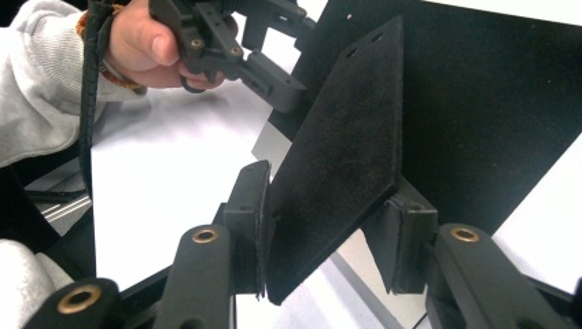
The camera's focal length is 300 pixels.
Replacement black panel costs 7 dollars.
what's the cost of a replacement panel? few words 7 dollars
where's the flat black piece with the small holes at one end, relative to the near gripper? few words between its two jaws
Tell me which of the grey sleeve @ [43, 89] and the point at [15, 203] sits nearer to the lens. The grey sleeve @ [43, 89]
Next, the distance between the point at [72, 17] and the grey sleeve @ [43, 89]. 6.7 cm
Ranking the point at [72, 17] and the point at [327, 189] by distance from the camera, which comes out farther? The point at [72, 17]
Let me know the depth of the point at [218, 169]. 22.6 cm
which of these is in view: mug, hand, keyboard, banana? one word Hand
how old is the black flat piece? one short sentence I can't tell its age from the photo.
